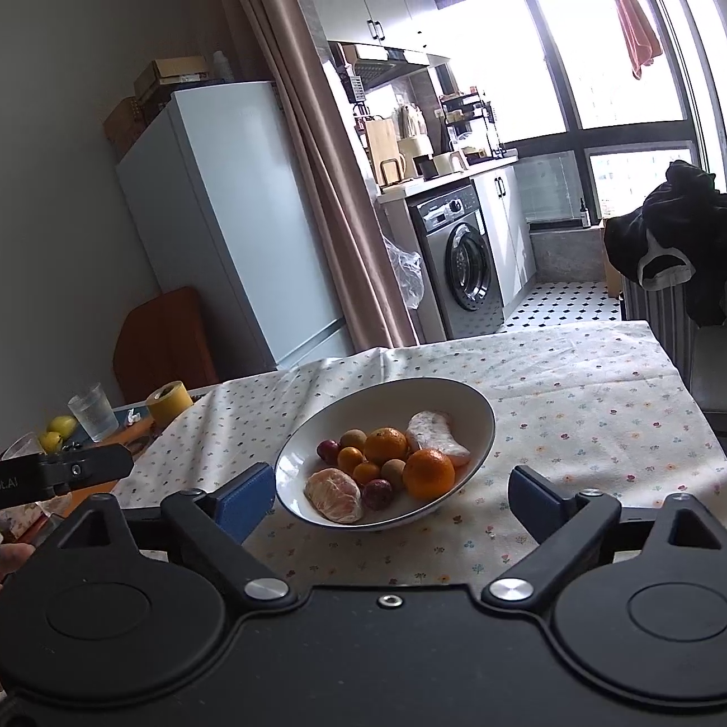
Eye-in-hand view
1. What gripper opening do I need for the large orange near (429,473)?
0.040m
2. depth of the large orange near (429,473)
0.312m
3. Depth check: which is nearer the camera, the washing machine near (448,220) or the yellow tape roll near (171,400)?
The yellow tape roll
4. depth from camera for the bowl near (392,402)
0.445m
